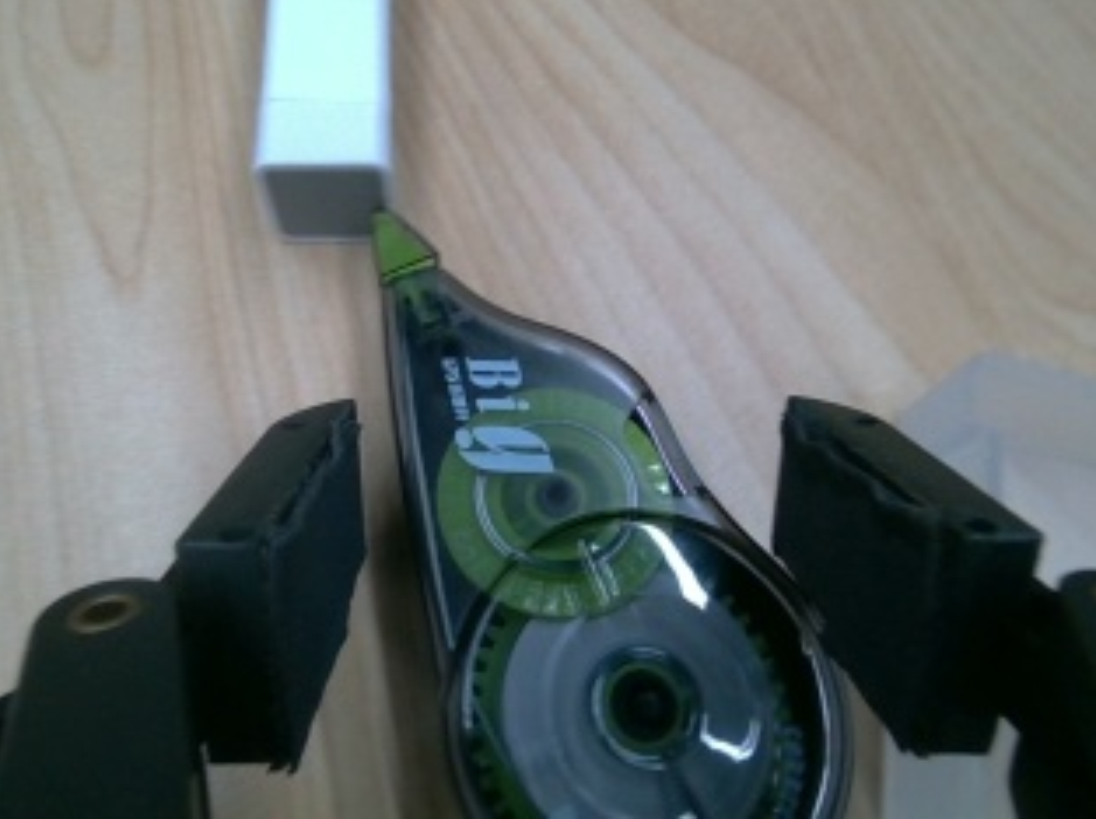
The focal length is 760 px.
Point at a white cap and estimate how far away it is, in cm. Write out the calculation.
Location: (323, 110)
Opposite edges: (260, 108), (390, 108)
Size in pixels = 390 − 260 = 130 px
Actual size ≈ 1.9 cm
Depth = focal length × actual size ÷ size in pixels = 760 × 1.9 ÷ 130 = 11.1 cm
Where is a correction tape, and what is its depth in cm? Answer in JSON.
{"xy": [590, 593], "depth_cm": 9.1}
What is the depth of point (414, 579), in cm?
10.6
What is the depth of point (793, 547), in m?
0.087
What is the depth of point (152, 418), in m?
0.111
